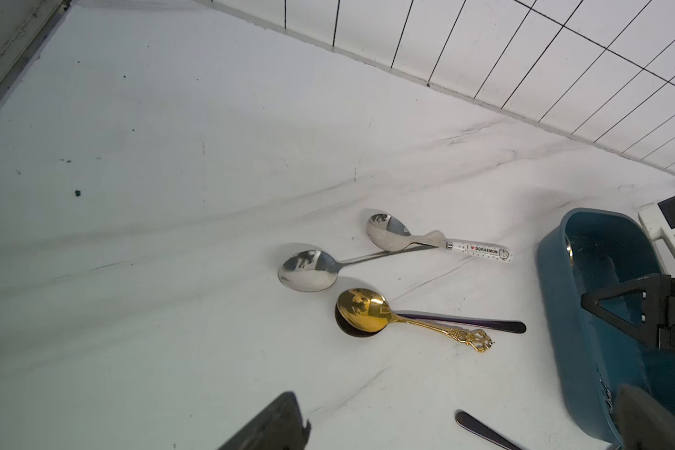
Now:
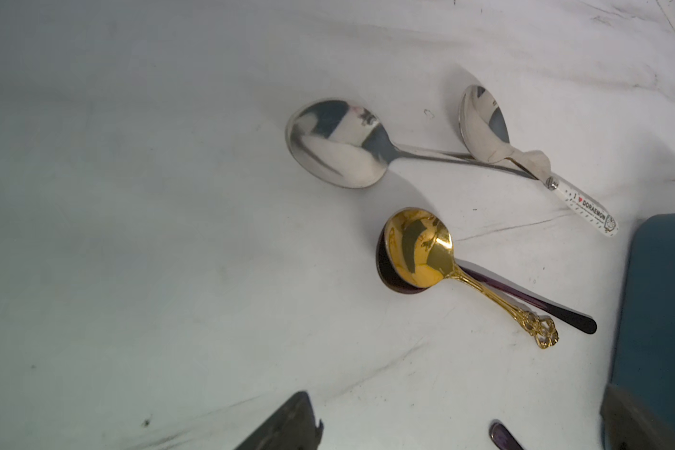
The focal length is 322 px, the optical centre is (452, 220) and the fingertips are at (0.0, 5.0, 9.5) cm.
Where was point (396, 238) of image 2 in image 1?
[345, 308]
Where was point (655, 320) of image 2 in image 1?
[559, 304]
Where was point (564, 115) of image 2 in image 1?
[447, 203]
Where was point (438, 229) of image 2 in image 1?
[369, 295]
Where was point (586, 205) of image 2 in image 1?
[478, 249]
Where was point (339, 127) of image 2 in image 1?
[302, 264]
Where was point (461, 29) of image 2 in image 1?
[363, 190]
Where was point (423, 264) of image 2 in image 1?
[367, 317]
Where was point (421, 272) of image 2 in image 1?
[369, 322]
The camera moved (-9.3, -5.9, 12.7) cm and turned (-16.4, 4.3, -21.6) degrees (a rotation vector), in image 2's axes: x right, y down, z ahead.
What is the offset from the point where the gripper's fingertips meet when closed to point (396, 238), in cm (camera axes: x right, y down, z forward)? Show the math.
Same point in image 1: (345, 308)
Lens distortion: small
Without the rotation = (345, 308) rotated by (16.4, -4.3, 21.6) degrees = (312, 167)
Shift in x = 312 - 396 = -84 px
Pixels from centre = 312 - 452 = -140 px
Depth = (focal length · move right - pixels from centre · move ahead) / shift = (322 · (-9.3) - (-140) · 12.7) / (-84) = (-2994.6 - (-1778)) / (-84) = -1216.6 / (-84) = 14.5 cm
Right of the camera = (x - centre x) · depth / focal length = (396 - 452) · 14.5 / 322 = -2.5 cm
Down from the camera = (y - centre y) · depth / focal length = (238 - 220) · 14.5 / 322 = 0.8 cm
From the fingertips = (right, down, depth) - fingertips = (-2.5, 0.8, 14.5) - (0.0, 5.0, 9.5) = (-2.5, -4.2, 5.0) cm
If I closed now, would that point be between the fingertips? no
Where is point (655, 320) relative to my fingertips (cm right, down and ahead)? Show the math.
Same point in image 1: (559, 304)
Lens distortion: small
Without the rotation = (559, 304) rotated by (16.4, -4.3, 21.6) degrees = (510, 238)
Shift in x = 510 - 655 = -145 px
Pixels from centre = 510 - 452 = 58 px
Depth = (focal length · move right - pixels from centre · move ahead) / shift = (322 · (-9.3) - 58 · 12.7) / (-145) = (-2994.6 - 736.6) / (-145) = -3731.2 / (-145) = 25.7 cm
Right of the camera ≈ 16.1 cm
Down from the camera ≈ 7.4 cm
From the fingertips = (right, down, depth) - fingertips = (16.1, 7.4, 25.7) - (0.0, 5.0, 9.5) = (16.1, 2.4, 16.2) cm
If I closed now, would that point be between the fingertips? no
